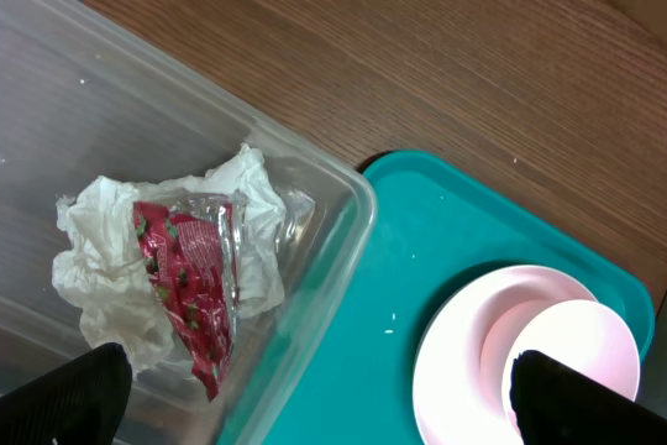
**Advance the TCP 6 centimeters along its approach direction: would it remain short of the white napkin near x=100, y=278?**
yes

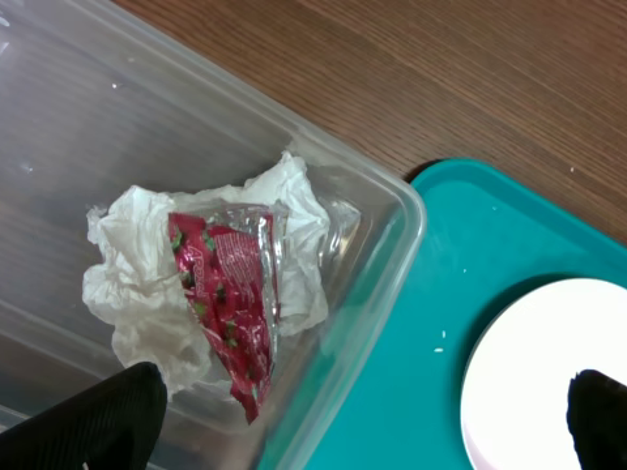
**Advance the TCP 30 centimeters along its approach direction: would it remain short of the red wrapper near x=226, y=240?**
no

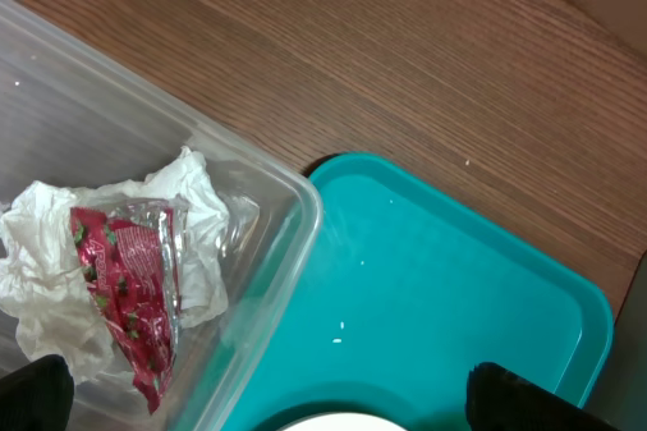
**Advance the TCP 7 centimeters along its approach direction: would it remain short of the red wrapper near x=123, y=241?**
yes

